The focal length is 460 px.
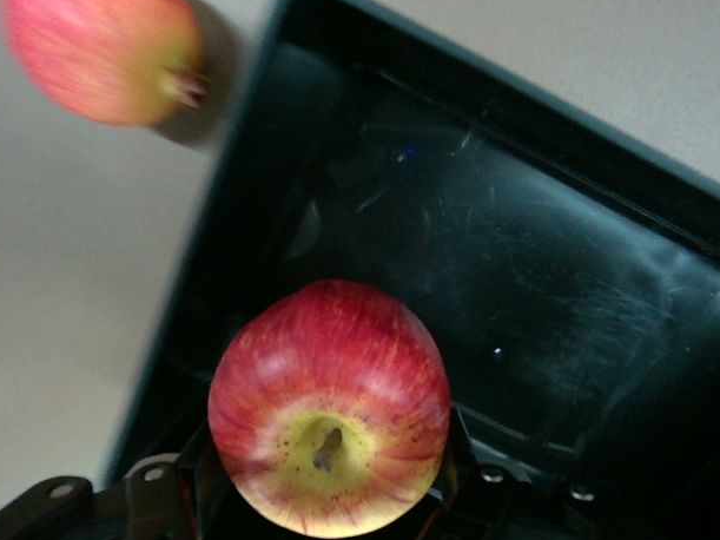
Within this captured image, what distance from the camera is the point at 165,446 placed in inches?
9.81

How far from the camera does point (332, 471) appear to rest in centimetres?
12.5

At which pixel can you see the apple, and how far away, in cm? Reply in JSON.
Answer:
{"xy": [329, 405], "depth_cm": 11.9}

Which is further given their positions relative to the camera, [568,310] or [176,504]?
[568,310]

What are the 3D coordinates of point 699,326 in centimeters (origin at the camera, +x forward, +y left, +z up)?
(24.7, -18.7, -3.1)

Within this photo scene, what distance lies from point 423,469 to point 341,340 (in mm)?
43

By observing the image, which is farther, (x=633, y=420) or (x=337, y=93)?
(x=633, y=420)

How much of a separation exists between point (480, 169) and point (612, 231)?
0.078m

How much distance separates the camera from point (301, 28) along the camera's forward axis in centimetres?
16.3

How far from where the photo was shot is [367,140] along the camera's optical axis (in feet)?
0.804

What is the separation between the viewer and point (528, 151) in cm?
23.3

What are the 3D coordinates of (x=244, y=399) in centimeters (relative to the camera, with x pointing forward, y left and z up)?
(12.1, 3.1, -3.4)

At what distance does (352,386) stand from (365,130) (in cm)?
16.3

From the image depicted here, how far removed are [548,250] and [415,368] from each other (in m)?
0.155

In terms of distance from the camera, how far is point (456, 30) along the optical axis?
22.7 cm

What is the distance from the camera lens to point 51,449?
34.2 centimetres

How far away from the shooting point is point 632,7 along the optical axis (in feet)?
0.701

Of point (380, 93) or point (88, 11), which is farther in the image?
point (380, 93)
